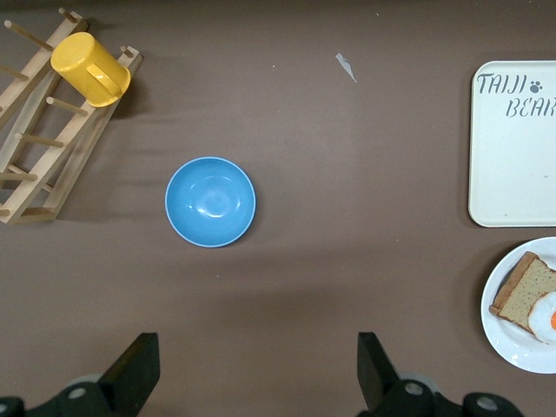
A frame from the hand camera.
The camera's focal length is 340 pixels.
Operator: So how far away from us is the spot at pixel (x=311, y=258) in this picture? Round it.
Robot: ~55 cm
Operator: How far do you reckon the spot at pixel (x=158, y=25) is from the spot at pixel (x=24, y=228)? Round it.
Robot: ~40 cm
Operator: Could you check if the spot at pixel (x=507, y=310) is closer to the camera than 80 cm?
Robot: Yes
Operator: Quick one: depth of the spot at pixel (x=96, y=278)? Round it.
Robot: ~56 cm
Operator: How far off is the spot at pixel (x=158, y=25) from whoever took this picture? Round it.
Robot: ~53 cm
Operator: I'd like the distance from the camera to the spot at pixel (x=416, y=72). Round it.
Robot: ~54 cm
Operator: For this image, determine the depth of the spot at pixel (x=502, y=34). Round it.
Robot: ~53 cm
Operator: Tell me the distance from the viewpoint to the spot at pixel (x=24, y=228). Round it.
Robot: ~55 cm
